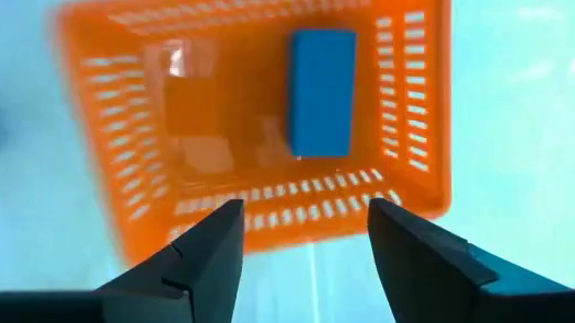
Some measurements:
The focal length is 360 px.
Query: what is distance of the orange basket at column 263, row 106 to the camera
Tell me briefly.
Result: Depth: 202 mm.
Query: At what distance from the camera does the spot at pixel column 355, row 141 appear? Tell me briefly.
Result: 211 mm from the camera.
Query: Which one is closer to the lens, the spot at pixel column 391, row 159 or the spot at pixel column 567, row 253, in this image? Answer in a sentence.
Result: Pretty sure it's the spot at pixel column 391, row 159.
